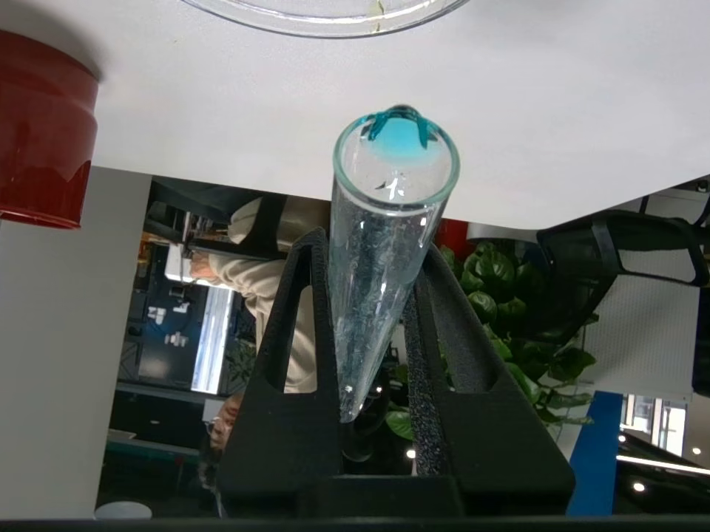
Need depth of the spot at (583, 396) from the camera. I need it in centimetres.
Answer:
223.9
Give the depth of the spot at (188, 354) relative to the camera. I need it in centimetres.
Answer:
356.2
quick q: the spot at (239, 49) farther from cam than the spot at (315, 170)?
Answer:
No.
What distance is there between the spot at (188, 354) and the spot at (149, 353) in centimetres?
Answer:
31.7
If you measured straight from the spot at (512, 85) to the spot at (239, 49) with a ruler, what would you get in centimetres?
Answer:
12.7
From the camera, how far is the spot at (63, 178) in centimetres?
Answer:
24.2
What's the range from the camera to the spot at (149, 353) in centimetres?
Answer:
359.1
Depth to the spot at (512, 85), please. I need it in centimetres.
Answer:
21.9
